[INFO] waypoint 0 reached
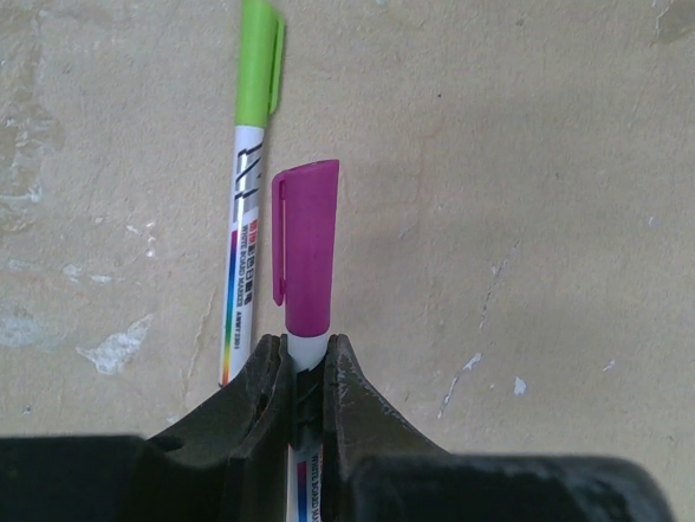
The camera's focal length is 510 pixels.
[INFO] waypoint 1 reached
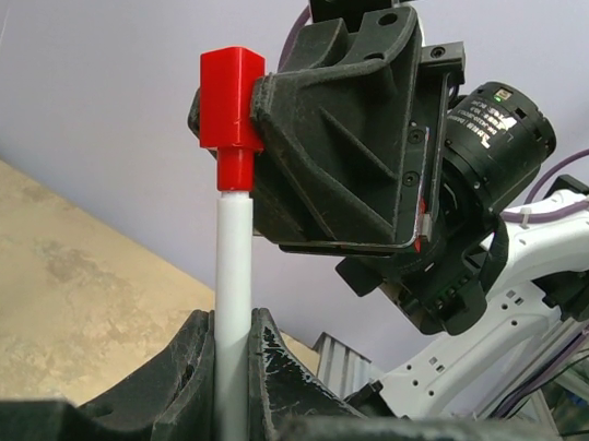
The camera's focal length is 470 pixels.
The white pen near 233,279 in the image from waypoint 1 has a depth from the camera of 0.111m.
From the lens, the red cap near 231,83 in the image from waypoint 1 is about 0.112m away.
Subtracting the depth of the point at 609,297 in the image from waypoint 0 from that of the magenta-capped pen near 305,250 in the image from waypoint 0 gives -0.085m.
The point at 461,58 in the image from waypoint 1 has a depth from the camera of 0.198m.
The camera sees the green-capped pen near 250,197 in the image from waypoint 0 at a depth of 0.176m.
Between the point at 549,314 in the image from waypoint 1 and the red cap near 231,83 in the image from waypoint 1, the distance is 0.465m.
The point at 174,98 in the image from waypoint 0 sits 0.178m from the camera.
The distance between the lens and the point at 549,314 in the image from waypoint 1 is 0.474m.
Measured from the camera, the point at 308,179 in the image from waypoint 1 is 0.134m away.
